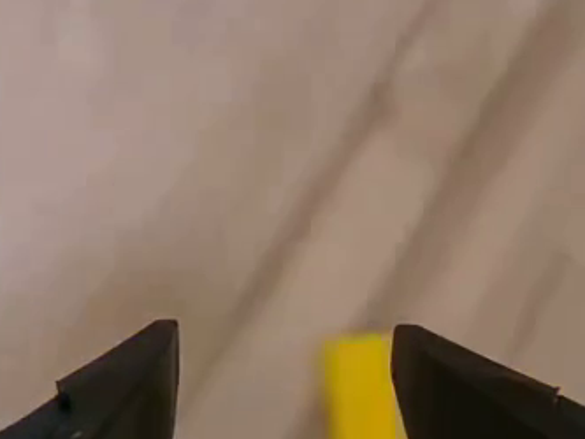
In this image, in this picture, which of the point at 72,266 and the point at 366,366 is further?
the point at 366,366

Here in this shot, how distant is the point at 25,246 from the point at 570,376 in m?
0.245

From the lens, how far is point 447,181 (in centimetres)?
25.5

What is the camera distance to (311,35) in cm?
23.6

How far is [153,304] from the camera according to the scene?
0.207m

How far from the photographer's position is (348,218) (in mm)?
237

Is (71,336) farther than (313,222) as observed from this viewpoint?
No

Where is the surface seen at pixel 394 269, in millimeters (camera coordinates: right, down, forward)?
(42, 21, 243)

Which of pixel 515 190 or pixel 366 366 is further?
pixel 515 190

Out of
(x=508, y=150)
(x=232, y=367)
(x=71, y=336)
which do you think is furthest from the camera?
(x=508, y=150)

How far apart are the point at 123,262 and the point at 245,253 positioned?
4.7cm

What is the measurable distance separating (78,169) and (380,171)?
0.121 meters

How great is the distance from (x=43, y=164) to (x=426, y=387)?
15.9 cm

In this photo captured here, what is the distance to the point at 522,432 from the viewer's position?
68mm

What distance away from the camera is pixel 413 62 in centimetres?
25.2

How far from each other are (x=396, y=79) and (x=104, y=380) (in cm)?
20.3

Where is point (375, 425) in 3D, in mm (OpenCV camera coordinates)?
(32, 81, 222)

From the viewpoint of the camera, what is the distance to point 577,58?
0.931 ft

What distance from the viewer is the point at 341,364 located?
0.722 ft

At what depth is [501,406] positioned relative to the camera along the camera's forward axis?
0.239 feet

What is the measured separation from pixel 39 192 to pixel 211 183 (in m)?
0.063

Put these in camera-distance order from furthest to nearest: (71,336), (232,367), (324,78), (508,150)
(508,150)
(324,78)
(232,367)
(71,336)

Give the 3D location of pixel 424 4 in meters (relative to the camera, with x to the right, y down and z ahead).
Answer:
(0.055, -0.092, 0.256)
